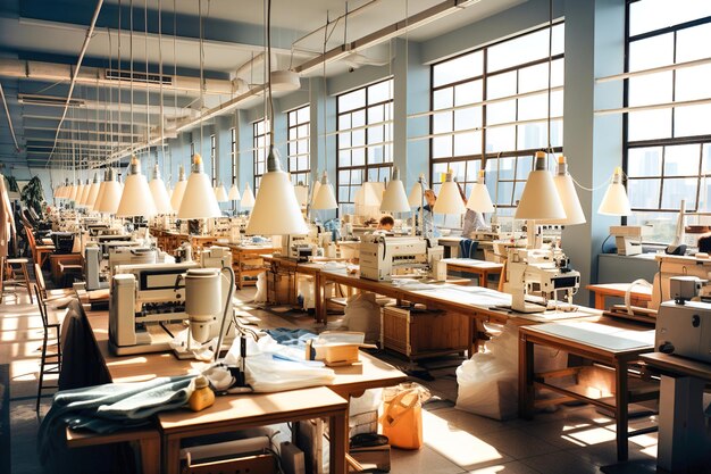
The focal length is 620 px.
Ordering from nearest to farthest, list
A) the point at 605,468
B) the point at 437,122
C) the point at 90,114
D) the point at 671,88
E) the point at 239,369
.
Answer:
the point at 239,369, the point at 605,468, the point at 671,88, the point at 437,122, the point at 90,114

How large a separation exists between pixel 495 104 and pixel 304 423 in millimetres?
8431

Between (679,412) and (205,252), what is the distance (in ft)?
9.49

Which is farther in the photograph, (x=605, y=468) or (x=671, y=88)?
(x=671, y=88)

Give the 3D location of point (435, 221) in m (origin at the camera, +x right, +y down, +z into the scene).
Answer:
(1.58, -0.31, 12.21)

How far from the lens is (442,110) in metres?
10.6

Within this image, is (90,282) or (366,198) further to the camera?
(366,198)

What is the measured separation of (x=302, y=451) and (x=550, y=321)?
2315mm

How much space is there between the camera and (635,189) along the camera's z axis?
8258mm

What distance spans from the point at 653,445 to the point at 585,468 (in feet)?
2.21

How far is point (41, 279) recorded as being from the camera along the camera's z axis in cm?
554

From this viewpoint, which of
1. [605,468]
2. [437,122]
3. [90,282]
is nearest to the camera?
[605,468]

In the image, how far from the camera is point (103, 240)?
293 inches

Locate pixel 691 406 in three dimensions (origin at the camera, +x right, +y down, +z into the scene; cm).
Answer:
(191, 96, 352)

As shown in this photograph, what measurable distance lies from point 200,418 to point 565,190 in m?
3.17

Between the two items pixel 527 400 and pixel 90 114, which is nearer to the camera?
pixel 527 400

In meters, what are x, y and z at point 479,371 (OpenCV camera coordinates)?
(0.93, 1.00, 4.61)

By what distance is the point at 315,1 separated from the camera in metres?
8.65

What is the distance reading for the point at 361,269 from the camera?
6.62m

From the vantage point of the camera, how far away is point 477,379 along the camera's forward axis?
454 cm

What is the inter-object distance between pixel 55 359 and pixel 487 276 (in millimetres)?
5192

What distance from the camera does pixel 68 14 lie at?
8.41 meters

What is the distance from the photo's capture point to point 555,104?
9.20m
